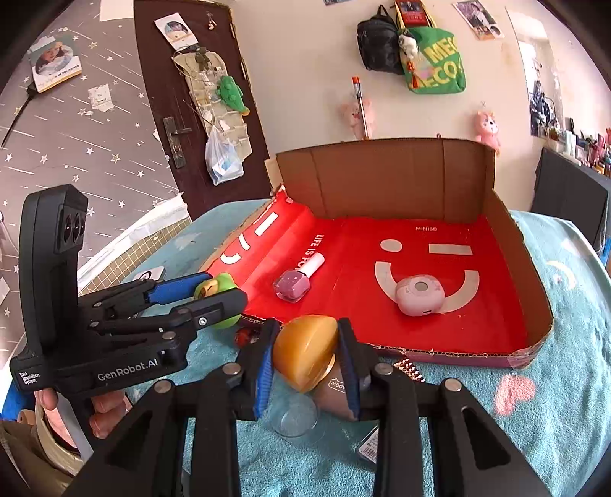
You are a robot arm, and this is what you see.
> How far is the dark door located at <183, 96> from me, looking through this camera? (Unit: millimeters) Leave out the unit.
789
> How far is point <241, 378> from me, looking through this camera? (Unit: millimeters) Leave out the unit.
71
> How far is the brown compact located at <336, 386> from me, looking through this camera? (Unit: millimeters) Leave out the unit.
166
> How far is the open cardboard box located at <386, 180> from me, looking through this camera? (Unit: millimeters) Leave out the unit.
335
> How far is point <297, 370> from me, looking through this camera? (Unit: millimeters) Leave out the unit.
88
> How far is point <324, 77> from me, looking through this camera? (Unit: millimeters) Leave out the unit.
1026
